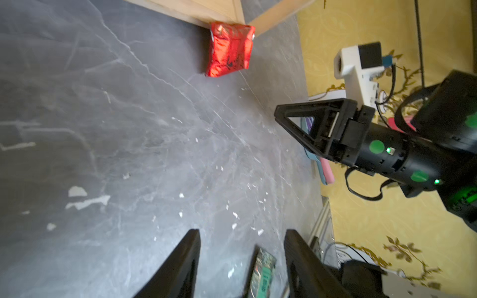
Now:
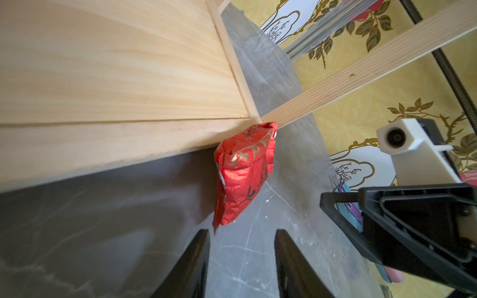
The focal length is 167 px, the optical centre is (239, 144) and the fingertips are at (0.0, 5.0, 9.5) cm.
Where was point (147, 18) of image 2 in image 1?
out of view
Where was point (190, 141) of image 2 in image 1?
[195, 14]
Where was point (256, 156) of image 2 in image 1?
[234, 36]
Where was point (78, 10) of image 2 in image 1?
out of view
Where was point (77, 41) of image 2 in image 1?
out of view
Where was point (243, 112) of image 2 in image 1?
[232, 15]
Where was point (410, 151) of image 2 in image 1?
[345, 76]
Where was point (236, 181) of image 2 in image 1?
[220, 47]
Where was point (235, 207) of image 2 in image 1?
[218, 67]
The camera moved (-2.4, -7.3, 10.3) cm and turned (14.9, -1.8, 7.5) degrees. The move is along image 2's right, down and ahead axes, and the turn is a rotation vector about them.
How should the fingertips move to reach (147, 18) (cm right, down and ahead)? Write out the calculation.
In image 1: out of view, so can't triangulate
Estimated depth ≈ 12.3 cm
Right of the camera ≈ -6.8 cm
Down from the camera ≈ -8.8 cm
From the fingertips = (right, down, depth) - fingertips = (-6.8, -8.8, 12.3) - (0.0, 5.0, 9.5) = (-6.8, -13.8, 2.8) cm
If I closed now, would that point be between the fingertips? no
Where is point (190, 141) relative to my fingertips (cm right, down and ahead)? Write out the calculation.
In image 1: (195, 14)
Lens distortion: small, but non-square pixels can throw off triangulation
Estimated depth ≈ 10.9 cm
Right of the camera = (x - centre x) × depth / focal length = (190 - 239) × 10.9 / 167 = -3.2 cm
Down from the camera = (y - centre y) × depth / focal length = (141 - 144) × 10.9 / 167 = -0.2 cm
From the fingertips = (right, down, depth) - fingertips = (-3.2, -0.2, 10.9) - (0.0, 5.0, 9.5) = (-3.2, -5.2, 1.4) cm
If I closed now, would that point be between the fingertips? no
